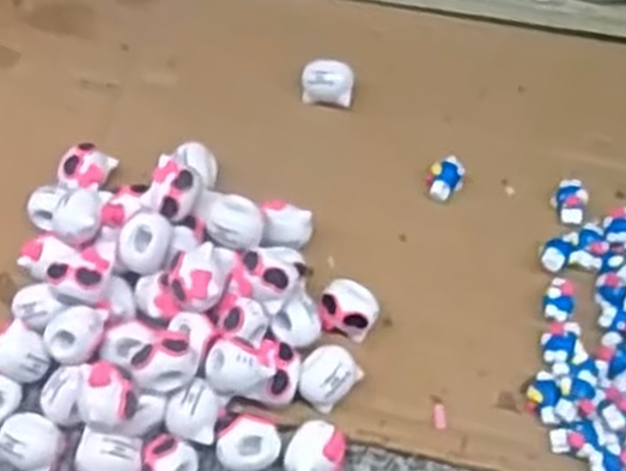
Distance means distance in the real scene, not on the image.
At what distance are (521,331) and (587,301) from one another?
0.110ft

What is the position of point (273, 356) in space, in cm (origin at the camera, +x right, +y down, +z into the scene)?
(-1.7, 4.9, 39.3)

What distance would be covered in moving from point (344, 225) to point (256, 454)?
122 mm

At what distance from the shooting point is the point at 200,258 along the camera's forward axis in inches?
15.69

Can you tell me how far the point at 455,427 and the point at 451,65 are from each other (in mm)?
198

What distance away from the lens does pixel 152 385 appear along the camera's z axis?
372mm

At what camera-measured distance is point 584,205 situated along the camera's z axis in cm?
46.0

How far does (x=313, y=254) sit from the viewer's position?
0.45 meters

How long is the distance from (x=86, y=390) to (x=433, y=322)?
0.16 metres

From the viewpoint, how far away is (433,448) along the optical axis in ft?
1.32

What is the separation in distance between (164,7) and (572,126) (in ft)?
0.74

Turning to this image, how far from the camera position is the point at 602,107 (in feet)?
1.66

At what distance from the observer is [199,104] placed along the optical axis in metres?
0.48

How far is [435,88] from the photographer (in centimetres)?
49.8

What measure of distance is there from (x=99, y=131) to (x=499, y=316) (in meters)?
0.21

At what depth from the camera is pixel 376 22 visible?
0.51 m

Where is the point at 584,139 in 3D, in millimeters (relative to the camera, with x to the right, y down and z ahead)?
(138, -49, 494)

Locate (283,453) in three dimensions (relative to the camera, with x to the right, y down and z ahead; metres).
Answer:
(-0.013, 0.088, 0.391)
